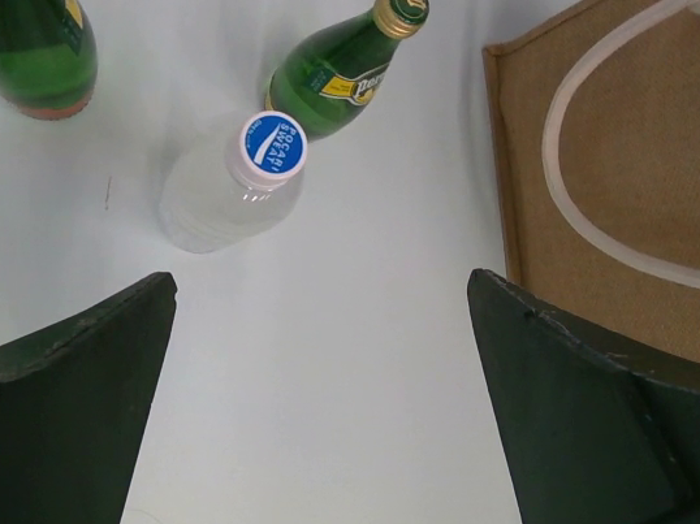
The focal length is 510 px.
1. What's the depth to the Perrier bottle near <328, 78>?
32.7 centimeters
2. What's the camera depth reading for the beverage near <236, 183>?
22.3 centimeters
3. How far sideways must you move the gripper to be aligned with the beverage near <236, 183>?
Left: 3.7 centimeters
4. Sideways distance, fingertips to the Perrier bottle near <328, 78>?
Right: 0.4 centimeters
